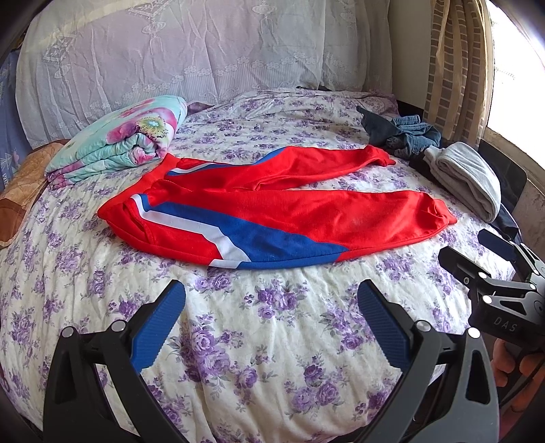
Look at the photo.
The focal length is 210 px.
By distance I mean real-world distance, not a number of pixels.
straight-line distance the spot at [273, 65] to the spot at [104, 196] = 76 cm.
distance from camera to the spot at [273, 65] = 67 cm.
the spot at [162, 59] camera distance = 55 cm.
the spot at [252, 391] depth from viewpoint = 13 cm.
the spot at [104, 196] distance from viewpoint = 33 cm.
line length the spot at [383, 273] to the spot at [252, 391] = 19 cm.
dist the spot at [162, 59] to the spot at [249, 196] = 76 cm.
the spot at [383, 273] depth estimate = 22 cm.
